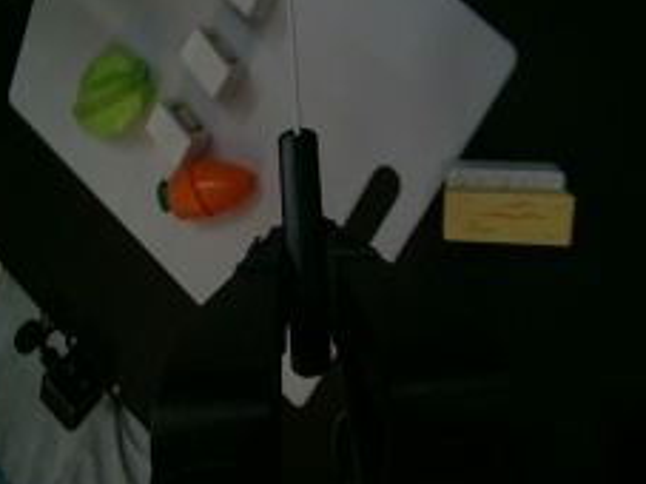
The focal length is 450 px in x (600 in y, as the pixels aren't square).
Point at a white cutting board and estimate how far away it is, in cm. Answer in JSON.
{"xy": [399, 72], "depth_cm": 31.6}
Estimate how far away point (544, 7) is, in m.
0.285
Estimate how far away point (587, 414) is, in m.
0.317
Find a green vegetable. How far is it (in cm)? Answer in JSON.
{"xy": [115, 89], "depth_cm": 35.0}
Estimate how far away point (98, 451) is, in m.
0.638
